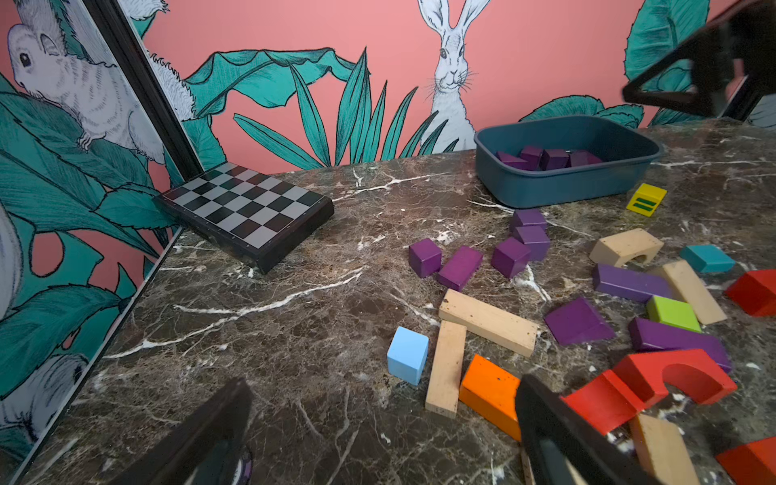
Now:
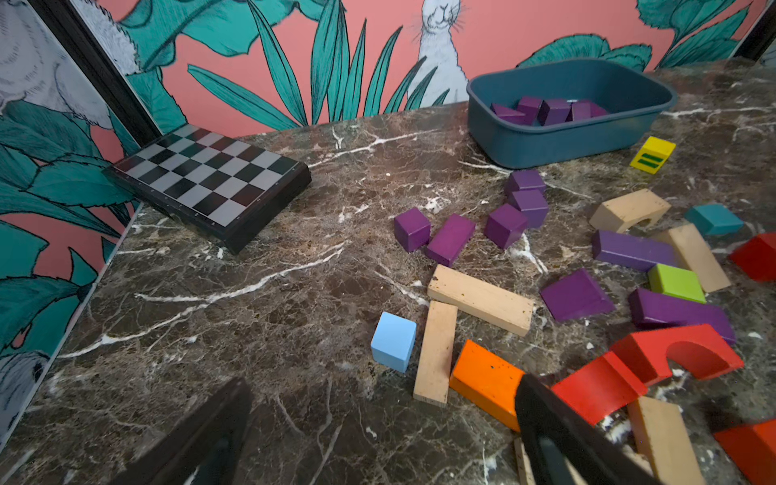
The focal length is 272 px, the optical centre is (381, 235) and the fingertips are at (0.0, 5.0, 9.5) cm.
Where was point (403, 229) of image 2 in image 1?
[417, 256]
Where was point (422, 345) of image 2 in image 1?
[434, 360]
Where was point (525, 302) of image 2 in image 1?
[529, 325]
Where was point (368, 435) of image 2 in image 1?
[382, 441]
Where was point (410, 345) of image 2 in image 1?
[423, 360]
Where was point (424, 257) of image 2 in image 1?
[436, 282]
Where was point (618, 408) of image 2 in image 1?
[619, 424]
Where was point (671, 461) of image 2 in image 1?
[672, 476]
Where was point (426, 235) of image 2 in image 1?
[437, 262]
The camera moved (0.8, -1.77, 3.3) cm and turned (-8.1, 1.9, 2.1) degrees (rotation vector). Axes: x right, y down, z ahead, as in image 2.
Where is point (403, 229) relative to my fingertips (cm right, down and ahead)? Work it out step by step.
Match in image 1: (417, 256)
Lens distortion: small, but non-square pixels can throw off triangulation
Depth by eye ≈ 28.5 cm
Right of the camera = (x - centre x) * depth / focal length = (403 - 381) * 28.5 / 272 = 2.3 cm
Down from the camera = (y - centre y) * depth / focal length = (229 - 235) * 28.5 / 272 = -0.6 cm
From the fingertips = (right, down, depth) - fingertips = (2.3, -0.6, 28.5) - (0.0, 5.0, 9.5) = (2.3, -5.6, 19.0) cm
Would closing now pinch that exact spot? no
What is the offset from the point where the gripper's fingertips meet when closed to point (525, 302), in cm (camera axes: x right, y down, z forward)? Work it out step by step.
Match in image 1: (529, 325)
Lens distortion: small, but non-square pixels can throw off triangulation
Depth by eye ≈ 23.8 cm
Right of the camera ≈ 12.6 cm
Down from the camera ≈ 5.5 cm
From the fingertips = (right, down, depth) - fingertips = (12.6, 5.5, 23.8) - (0.0, 5.0, 9.5) = (12.6, 0.5, 14.3) cm
Would closing now pinch that exact spot? no
